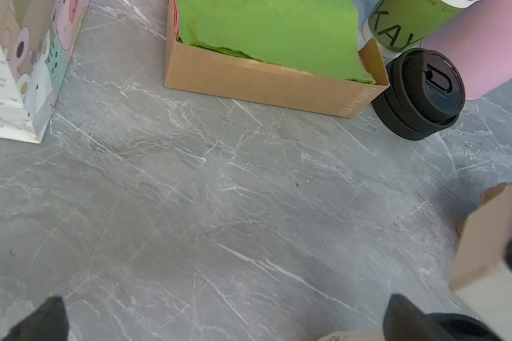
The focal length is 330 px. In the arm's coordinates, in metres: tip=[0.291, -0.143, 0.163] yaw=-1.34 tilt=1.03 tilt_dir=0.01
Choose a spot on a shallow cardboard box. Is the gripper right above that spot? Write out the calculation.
Shallow cardboard box: pixel (202, 70)
Going straight down, the gripper lands at: (155, 322)
Offset right in the picture ≈ 0.014 m
Offset up in the picture ≈ 0.174 m
Picture right, in the arm's axes = (cos(yaw), sin(yaw)) = (cos(-1.34), sin(-1.34)) = (0.229, -0.973)
Picture up, in the arm's axes = (-sin(yaw), cos(yaw)) = (0.973, 0.229)
Move = offset right × picture right + offset up × picture up = 0.014 × (0.229, -0.973) + 0.174 × (0.973, 0.229) = (0.173, 0.026) m
Target = tip + move = (0.291, -0.143) + (0.173, 0.026) = (0.464, -0.117) m
Length of the move = √(0.173² + 0.026²) = 0.175 m
Lined up (within 0.02 m)? 0.175 ≥ 0.02, so no
